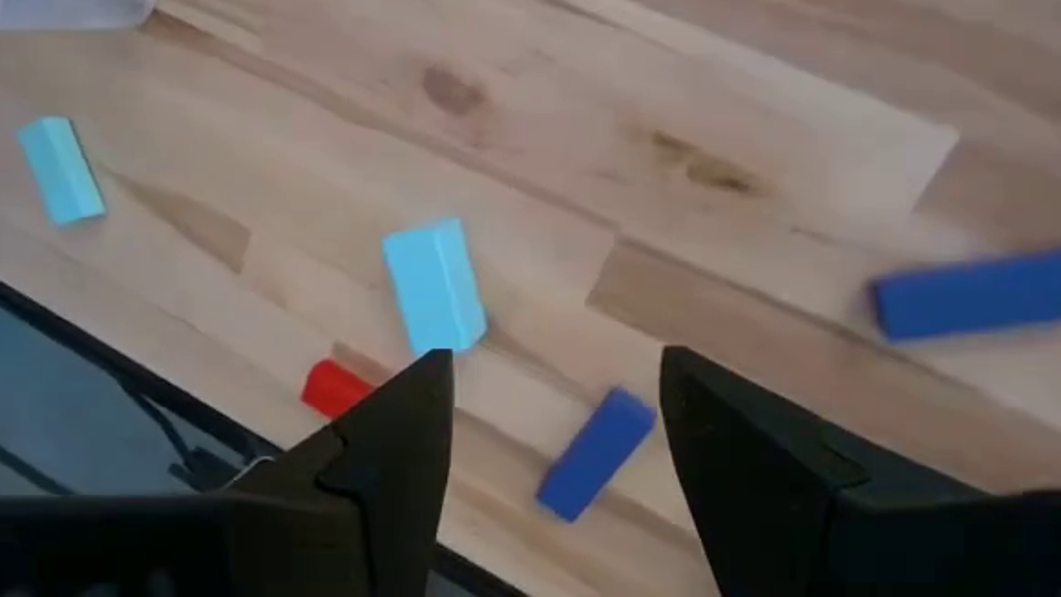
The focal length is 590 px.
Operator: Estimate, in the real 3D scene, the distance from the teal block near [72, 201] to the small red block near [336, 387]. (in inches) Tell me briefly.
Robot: Just about 8.1 inches.
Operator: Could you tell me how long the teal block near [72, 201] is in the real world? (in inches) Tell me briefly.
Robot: 2.5 inches end to end.
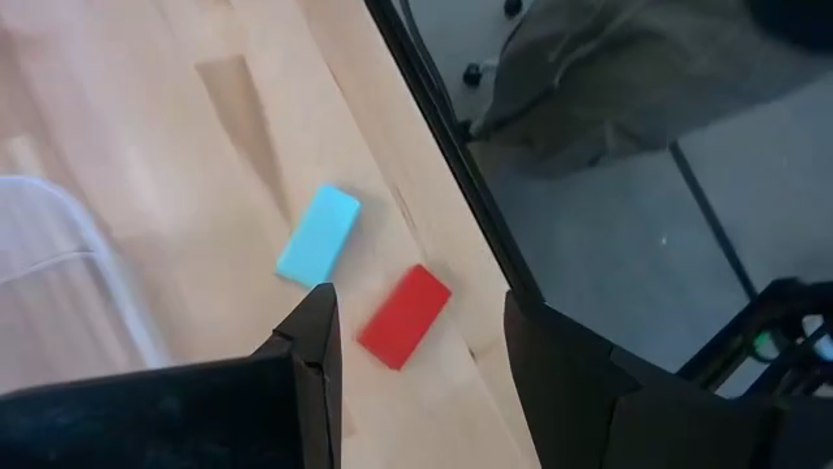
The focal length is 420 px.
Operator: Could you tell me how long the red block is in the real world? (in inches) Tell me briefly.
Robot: 2.4 inches end to end.
